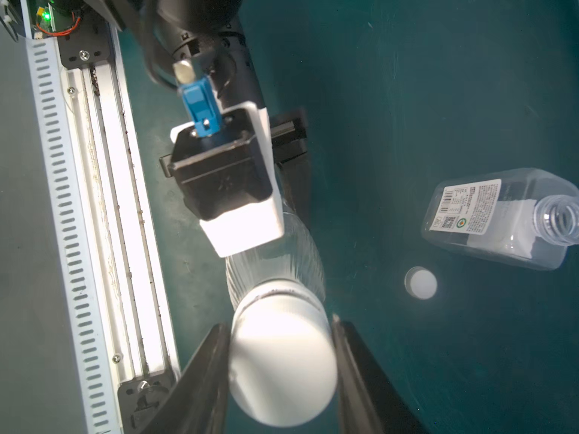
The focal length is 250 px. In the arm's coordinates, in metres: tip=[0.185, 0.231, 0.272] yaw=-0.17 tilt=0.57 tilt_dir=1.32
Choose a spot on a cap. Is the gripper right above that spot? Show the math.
Cap: at (282, 369)
Spot straight below the gripper: (286, 341)
Error right in the image ≈ -0.002 m
Error up in the image ≈ -0.004 m
Image right, in the arm's axes = (cos(yaw), sin(yaw)) = (cos(-0.17), sin(-0.17)) = (0.986, -0.169)
Image up, in the arm's axes = (-sin(yaw), cos(yaw)) = (0.169, 0.986)
Move = error right · image right + error up · image up = -0.002 · (0.986, -0.169) + (-0.004) · (0.169, 0.986) = (-0.003, -0.004) m
New position = tip + move = (0.185, 0.231) + (-0.003, -0.004) = (0.182, 0.227) m
Distance to move = √((-0.003)² + (-0.004)²) = 0.005 m
Lined up (within 0.02 m)? 0.005 < 0.02, so yes
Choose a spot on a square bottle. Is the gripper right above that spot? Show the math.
Square bottle: at (497, 219)
Spot straight below the gripper: (286, 341)
Error right in the image ≈ 0.225 m
Error up in the image ≈ 0.048 m
Image right, in the arm's axes = (cos(yaw), sin(yaw)) = (cos(-0.17), sin(-0.17)) = (0.986, -0.169)
Image up, in the arm's axes = (-sin(yaw), cos(yaw)) = (0.169, 0.986)
Move = error right · image right + error up · image up = 0.225 · (0.986, -0.169) + 0.048 · (0.169, 0.986) = (0.230, 0.009) m
New position = tip + move = (0.185, 0.231) + (0.230, 0.009) = (0.415, 0.240) m
Distance to move = √(0.230² + 0.009²) = 0.230 m
Lined up (within 0.02 m)? 0.230 ≥ 0.02, so no
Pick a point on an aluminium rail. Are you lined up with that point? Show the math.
Aluminium rail: at (99, 203)
Spot straight below the gripper: (286, 341)
Error right in the image ≈ -0.240 m
Error up in the image ≈ 0.065 m
Image right, in the arm's axes = (cos(yaw), sin(yaw)) = (cos(-0.17), sin(-0.17)) = (0.986, -0.169)
Image up, in the arm's axes = (-sin(yaw), cos(yaw)) = (0.169, 0.986)
Move = error right · image right + error up · image up = -0.240 · (0.986, -0.169) + 0.065 · (0.169, 0.986) = (-0.226, 0.105) m
New position = tip + move = (0.185, 0.231) + (-0.226, 0.105) = (-0.041, 0.336) m
Distance to move = √((-0.226)² + 0.105²) = 0.249 m
Lined up (within 0.02 m)? 0.249 ≥ 0.02, so no
